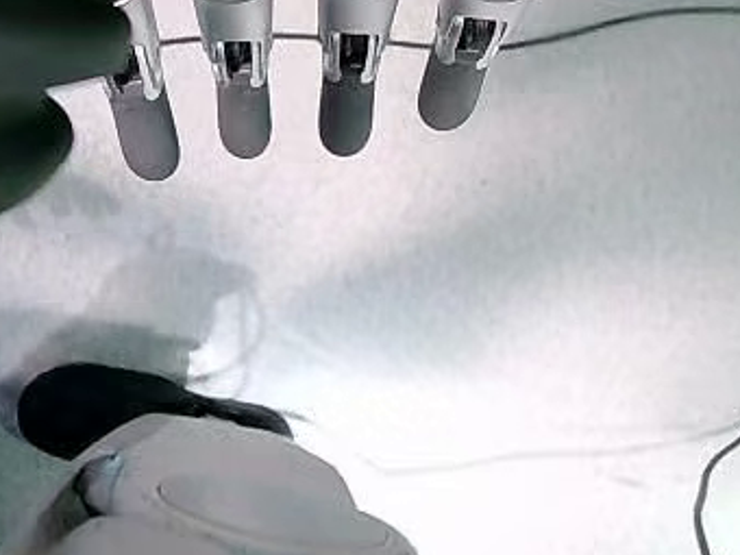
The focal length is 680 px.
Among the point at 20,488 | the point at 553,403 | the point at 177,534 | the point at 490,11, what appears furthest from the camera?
the point at 553,403

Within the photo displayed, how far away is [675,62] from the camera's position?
0.63m

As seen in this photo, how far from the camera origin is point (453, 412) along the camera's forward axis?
551 mm

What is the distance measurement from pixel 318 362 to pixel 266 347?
4.3cm

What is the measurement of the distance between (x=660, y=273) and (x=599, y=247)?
5.5cm

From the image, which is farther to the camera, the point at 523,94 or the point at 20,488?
the point at 523,94

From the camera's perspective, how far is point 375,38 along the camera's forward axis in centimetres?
14.9

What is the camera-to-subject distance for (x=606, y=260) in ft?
1.94

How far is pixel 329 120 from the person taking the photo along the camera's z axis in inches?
7.01

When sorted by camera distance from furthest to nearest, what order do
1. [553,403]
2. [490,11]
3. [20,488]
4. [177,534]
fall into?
[553,403] > [20,488] > [177,534] > [490,11]

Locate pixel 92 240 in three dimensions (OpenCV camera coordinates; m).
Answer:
(-0.214, -0.030, 0.511)

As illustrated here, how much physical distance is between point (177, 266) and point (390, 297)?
170 mm

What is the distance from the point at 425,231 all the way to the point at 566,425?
0.624 feet

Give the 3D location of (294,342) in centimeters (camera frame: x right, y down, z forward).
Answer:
(-5.9, 5.0, 53.3)

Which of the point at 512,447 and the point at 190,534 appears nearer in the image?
the point at 190,534

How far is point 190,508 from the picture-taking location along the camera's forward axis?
0.702 feet

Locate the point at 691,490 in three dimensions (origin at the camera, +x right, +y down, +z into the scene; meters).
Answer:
(0.254, 0.171, 0.586)

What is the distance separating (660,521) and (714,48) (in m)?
0.40

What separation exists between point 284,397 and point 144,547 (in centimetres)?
35.2

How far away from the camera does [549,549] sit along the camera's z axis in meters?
0.56

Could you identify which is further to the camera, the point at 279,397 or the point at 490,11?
the point at 279,397

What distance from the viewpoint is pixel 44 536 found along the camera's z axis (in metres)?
0.20

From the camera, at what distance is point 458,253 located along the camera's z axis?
567mm
